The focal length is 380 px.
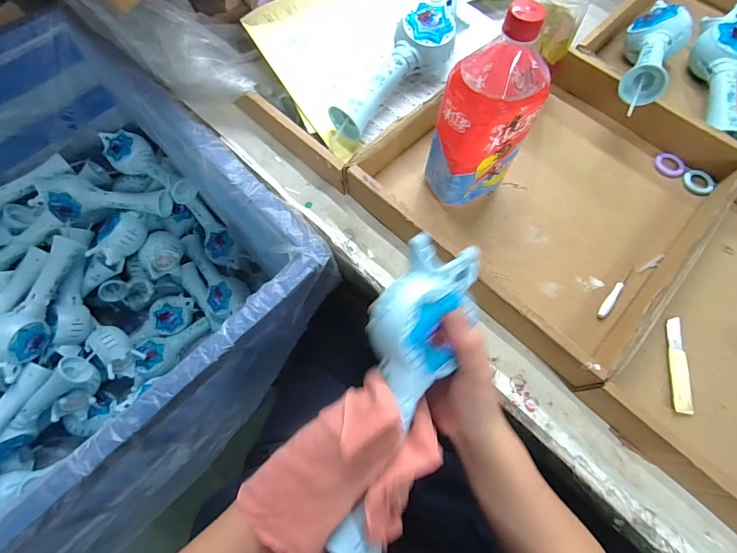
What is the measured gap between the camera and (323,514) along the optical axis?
280mm

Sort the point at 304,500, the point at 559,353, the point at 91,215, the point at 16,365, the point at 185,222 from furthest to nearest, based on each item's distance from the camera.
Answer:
the point at 185,222 → the point at 91,215 → the point at 16,365 → the point at 559,353 → the point at 304,500

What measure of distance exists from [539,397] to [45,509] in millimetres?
478

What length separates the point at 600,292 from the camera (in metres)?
0.441

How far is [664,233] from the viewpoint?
0.475 meters

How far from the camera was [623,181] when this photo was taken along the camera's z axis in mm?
503

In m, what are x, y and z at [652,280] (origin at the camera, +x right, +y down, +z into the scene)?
(0.330, 0.004, 0.442)

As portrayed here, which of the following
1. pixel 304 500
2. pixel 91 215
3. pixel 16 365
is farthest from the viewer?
pixel 91 215

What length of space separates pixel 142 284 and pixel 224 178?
448 millimetres

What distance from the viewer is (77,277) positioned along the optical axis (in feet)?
2.249

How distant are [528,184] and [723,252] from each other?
24.5 cm

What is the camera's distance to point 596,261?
0.456m

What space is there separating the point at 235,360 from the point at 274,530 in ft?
0.721

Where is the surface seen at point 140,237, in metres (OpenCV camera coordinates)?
(-0.415, -0.073, 0.703)

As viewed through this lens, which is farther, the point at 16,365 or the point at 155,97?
the point at 16,365

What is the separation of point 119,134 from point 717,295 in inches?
37.97

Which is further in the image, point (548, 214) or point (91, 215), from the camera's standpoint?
point (91, 215)

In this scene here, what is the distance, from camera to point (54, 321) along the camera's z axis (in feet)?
2.125

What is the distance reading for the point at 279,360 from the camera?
508 millimetres

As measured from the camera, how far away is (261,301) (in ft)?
1.370

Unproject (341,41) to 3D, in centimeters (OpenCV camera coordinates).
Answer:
(-3.7, -32.8, 52.7)

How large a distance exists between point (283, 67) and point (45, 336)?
0.577 m

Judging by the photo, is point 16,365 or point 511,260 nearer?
point 511,260
